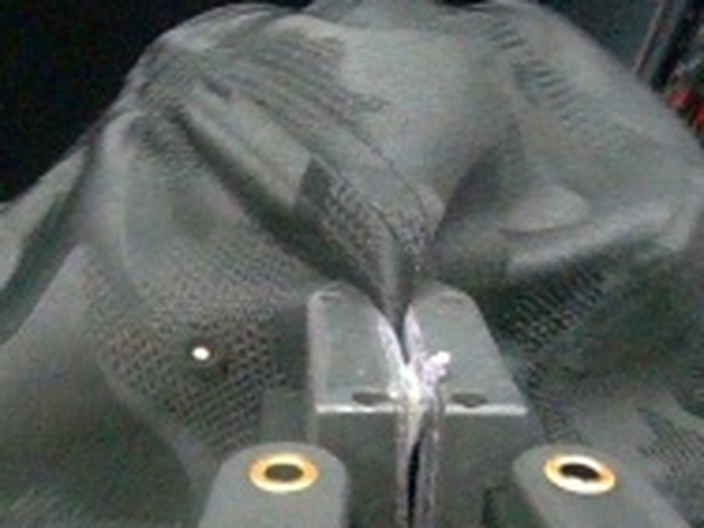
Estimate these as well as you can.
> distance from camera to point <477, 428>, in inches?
Roughly 3.2 inches from the viewpoint.
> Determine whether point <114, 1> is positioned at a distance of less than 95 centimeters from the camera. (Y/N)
N
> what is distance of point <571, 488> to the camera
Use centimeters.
Close to 7.1 centimeters.
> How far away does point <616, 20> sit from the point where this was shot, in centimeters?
It's about 143.4 centimeters away.
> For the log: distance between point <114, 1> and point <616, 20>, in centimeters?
Looks like 83.1 centimeters.
